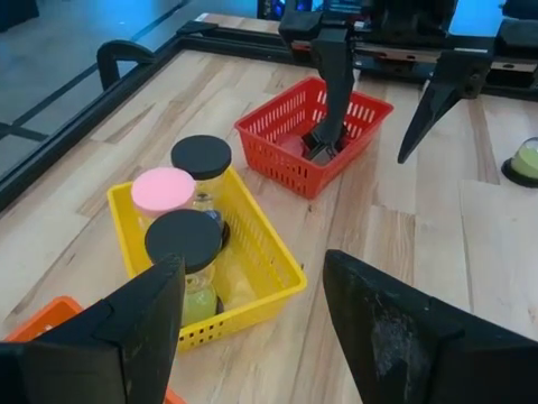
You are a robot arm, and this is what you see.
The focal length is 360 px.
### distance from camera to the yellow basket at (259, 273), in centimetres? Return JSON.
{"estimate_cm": 30.8}

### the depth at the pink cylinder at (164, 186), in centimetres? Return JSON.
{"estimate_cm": 25.0}

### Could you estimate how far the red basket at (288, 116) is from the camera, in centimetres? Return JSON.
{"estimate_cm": 45.1}

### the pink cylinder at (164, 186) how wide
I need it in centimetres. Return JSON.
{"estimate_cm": 4.4}

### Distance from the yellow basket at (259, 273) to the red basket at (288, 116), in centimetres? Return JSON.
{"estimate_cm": 22.7}

